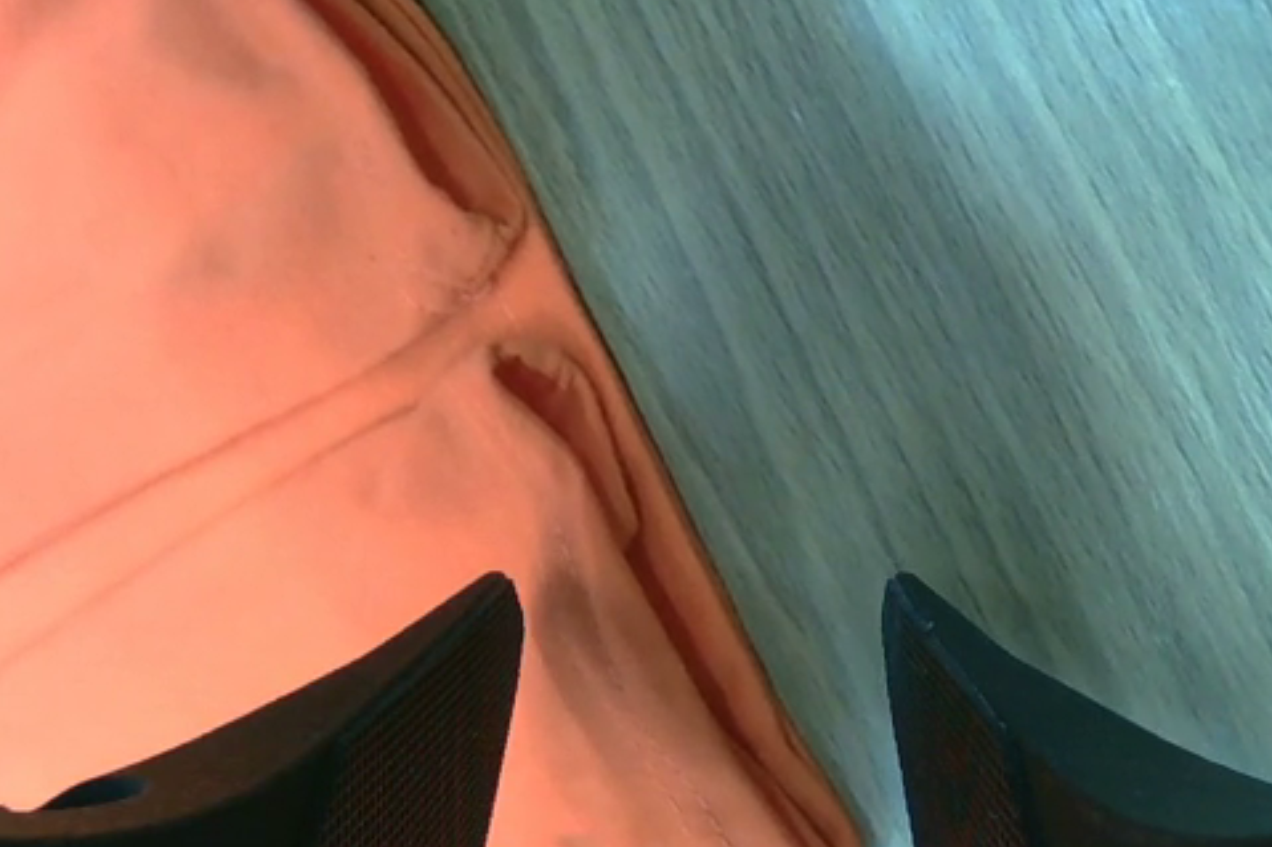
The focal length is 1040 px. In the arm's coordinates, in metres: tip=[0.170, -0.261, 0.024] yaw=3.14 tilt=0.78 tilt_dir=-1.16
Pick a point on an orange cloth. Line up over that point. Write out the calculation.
Orange cloth: at (245, 362)
Spot straight below the gripper: (729, 565)
Gap right in the image ≈ -0.093 m
Gap up in the image ≈ 0.029 m
Image right, in the arm's axes = (cos(yaw), sin(yaw)) = (cos(3.14), sin(3.14)) = (-1.000, 0.002)
Image up, in the arm's axes = (-sin(yaw), cos(yaw)) = (-0.002, -1.000)
Move = gap right · image right + gap up · image up = -0.093 · (-1.000, 0.002) + 0.029 · (-0.002, -1.000) = (0.093, -0.029) m
Goal = tip + move = (0.170, -0.261) + (0.093, -0.029) = (0.263, -0.290) m
Distance to move = √(0.093² + (-0.029)²) = 0.097 m
Lined up already (within 0.02 m)? 0.097 ≥ 0.02, so no
